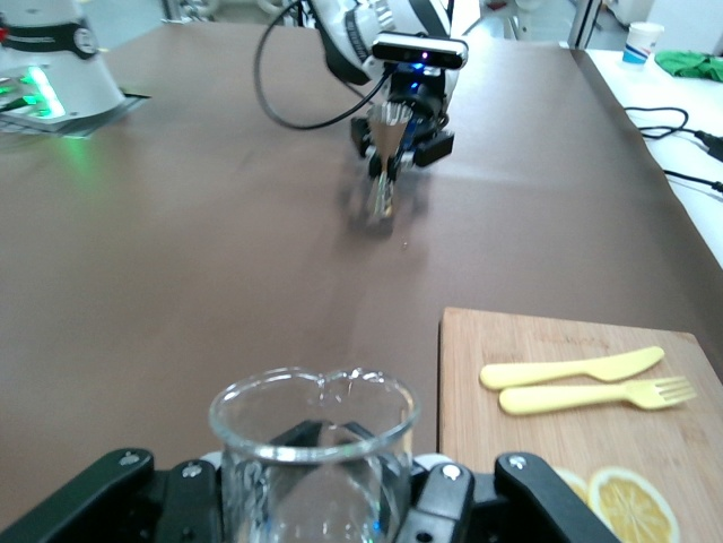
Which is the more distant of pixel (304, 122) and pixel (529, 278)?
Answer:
pixel (304, 122)
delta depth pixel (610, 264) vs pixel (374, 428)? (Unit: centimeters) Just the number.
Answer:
33.8
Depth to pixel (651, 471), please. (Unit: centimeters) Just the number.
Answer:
31.5
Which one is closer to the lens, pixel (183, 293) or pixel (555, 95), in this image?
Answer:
pixel (183, 293)
